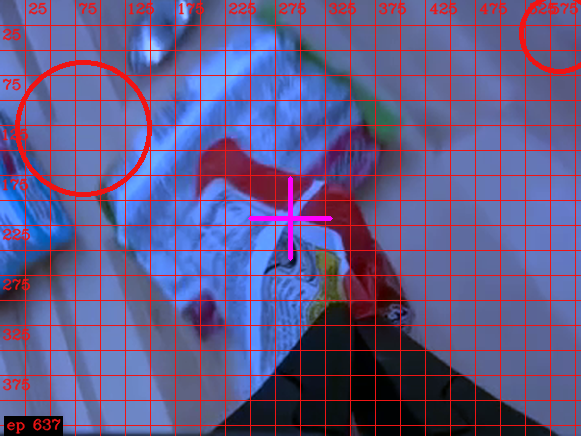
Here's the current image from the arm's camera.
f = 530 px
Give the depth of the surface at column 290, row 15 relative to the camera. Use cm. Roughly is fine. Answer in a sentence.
The surface at column 290, row 15 sits about 31 centimeters away.
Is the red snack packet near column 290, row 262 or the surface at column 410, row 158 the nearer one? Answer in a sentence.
That would be the red snack packet near column 290, row 262.
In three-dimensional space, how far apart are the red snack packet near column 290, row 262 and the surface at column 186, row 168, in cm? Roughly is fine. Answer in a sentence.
It's about 15 centimeters.
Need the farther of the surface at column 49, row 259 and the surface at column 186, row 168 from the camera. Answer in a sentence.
My answer is the surface at column 49, row 259.
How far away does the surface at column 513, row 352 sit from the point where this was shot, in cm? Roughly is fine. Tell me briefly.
21 centimeters, roughly.
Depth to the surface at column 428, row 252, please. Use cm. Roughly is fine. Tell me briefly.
Estimated at 24 centimeters.
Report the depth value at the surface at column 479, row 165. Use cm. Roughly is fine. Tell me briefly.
Roughly 24 centimeters from the viewpoint.
